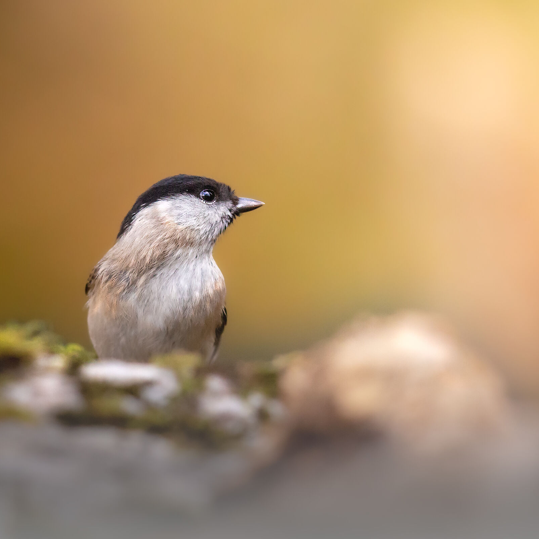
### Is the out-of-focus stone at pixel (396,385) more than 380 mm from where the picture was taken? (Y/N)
N

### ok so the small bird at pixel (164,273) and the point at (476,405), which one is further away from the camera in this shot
small bird at pixel (164,273)

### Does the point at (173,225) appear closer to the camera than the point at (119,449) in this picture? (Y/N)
N

